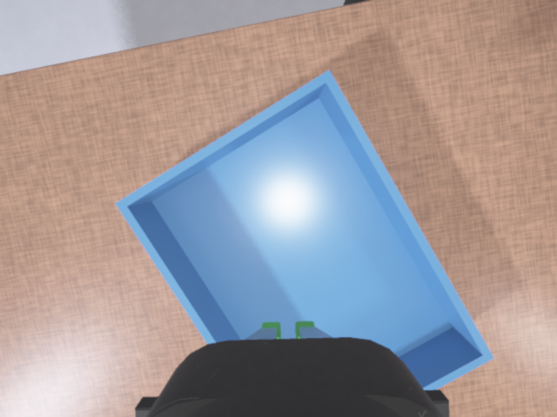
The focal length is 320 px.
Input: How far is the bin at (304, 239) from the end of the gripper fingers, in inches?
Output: roughly 7.7 inches
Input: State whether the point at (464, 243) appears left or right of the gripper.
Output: Right!
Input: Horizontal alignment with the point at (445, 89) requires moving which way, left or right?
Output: Confirmed: right.
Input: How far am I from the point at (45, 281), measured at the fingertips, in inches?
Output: It measures 12.9 inches.
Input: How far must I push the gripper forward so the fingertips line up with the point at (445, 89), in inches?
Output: 7.5 inches.
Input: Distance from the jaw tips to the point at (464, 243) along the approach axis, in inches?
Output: Approximately 7.8 inches.
